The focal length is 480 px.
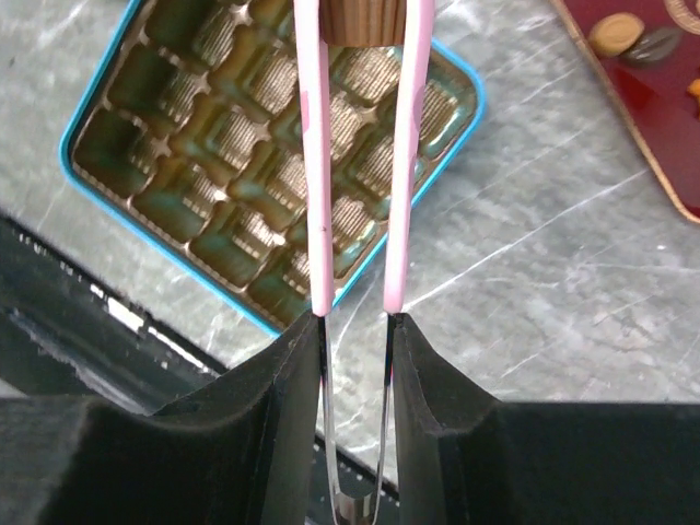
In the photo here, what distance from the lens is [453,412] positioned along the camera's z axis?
71 millimetres

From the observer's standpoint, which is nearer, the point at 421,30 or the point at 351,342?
the point at 421,30

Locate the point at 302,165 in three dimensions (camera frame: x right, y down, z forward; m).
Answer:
(-0.030, -0.062, 0.305)

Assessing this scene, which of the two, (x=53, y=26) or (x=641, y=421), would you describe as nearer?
(x=641, y=421)

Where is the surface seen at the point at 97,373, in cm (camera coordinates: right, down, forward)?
(-19.6, 8.6, 37.8)

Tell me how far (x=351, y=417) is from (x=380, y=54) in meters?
0.251

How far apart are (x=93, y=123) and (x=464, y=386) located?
27.9cm

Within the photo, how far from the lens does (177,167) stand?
1.009 feet

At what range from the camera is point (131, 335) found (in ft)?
1.207

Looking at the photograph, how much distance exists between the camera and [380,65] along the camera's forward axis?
287 millimetres

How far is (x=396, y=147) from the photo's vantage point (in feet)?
0.381

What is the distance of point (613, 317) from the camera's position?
0.992 feet

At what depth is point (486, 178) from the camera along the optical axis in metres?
0.296

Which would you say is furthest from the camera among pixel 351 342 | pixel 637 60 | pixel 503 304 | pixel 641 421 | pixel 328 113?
pixel 351 342

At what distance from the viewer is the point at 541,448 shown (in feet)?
0.100

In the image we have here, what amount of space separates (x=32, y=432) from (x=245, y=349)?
33.1cm

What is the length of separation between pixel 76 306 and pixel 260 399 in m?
0.351
